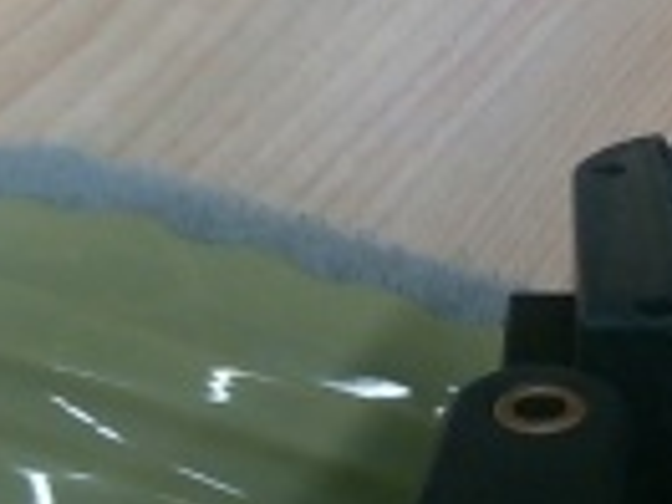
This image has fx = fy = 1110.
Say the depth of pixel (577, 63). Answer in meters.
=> 0.181
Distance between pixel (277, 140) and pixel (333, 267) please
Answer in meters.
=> 0.024
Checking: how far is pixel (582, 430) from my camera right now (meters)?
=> 0.072
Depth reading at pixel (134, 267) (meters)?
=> 0.168
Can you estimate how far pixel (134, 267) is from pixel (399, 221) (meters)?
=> 0.039
